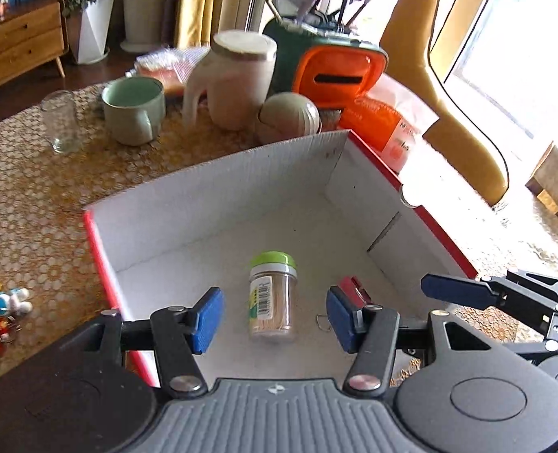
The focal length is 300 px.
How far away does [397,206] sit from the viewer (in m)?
0.29

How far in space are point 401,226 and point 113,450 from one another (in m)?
0.30

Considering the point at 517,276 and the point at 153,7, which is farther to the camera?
the point at 153,7

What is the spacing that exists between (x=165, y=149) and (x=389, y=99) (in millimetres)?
349

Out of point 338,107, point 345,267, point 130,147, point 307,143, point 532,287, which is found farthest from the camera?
point 338,107

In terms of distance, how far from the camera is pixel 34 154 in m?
0.34

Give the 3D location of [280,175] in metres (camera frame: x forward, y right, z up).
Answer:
(0.312, 0.002, 0.053)

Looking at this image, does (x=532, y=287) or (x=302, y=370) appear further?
(x=302, y=370)

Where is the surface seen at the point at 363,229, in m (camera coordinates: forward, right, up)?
(0.349, 0.099, -0.004)

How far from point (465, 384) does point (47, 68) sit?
200.7 centimetres

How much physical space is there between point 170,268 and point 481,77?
281.6 centimetres

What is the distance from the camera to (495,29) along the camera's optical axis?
5.418ft

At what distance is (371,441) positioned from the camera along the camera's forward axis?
4.2 centimetres

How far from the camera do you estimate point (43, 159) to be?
33.5 cm

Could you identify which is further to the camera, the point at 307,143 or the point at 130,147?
the point at 130,147

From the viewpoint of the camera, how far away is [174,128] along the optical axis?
0.42 metres

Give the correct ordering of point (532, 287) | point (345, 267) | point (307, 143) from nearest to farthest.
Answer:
point (532, 287) < point (307, 143) < point (345, 267)

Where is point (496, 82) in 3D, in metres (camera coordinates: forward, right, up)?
(1.877, 1.845, 1.210)

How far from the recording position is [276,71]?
0.44 meters

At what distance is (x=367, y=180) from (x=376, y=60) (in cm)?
27.2

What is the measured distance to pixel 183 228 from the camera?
11.23 inches

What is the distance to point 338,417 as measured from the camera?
49 mm

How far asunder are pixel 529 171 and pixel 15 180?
1.29 metres
